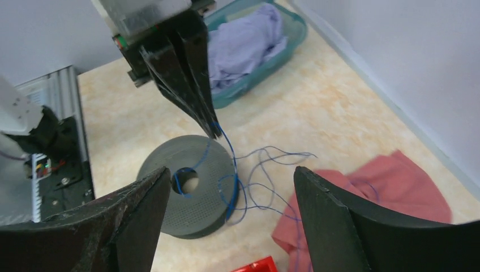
Need the left-right offset of the perforated grey flange wrt the fingertips. Answer in cm. Digits only. Use signs: + is left. 7.6
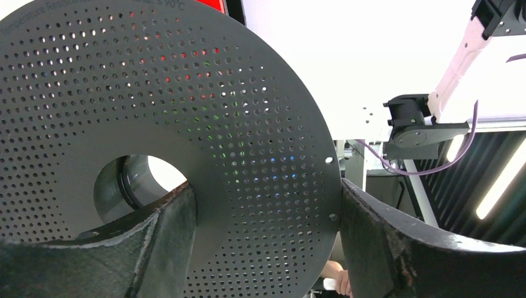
Need the left-right offset of the perforated grey flange wrt the fingertips. Answer in cm. Digits only. Use signs: + is left. 4.9
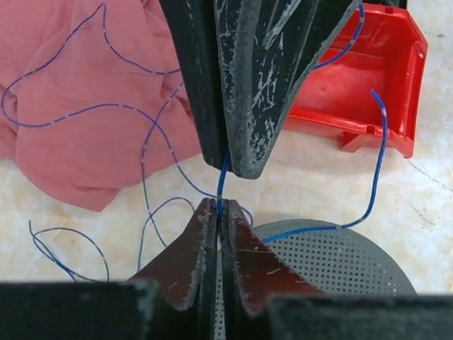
Need the left-right offset of the perforated grey flange wrt the fingertips. Answer in cm. Digits only. Count left as positive. -9.7
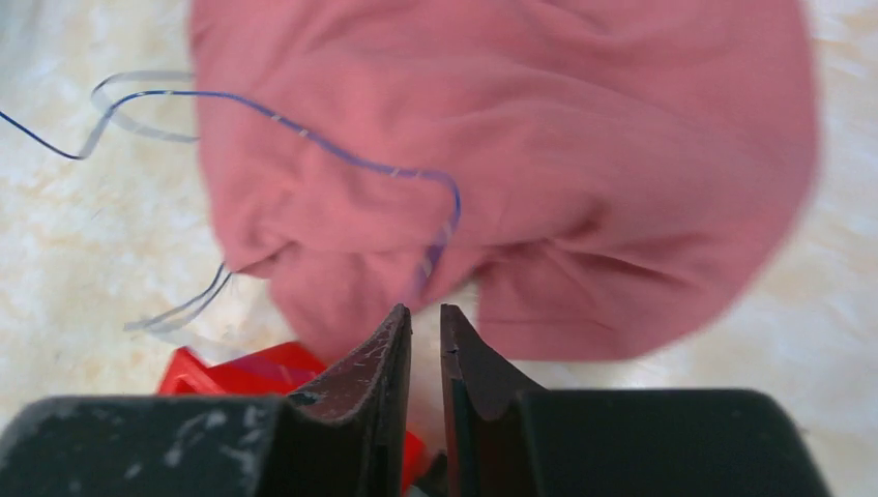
Need the left-right offset of the pink cloth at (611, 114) wrt the fingertips. Answer in cm. Digits only. Count left as positive. -7.3
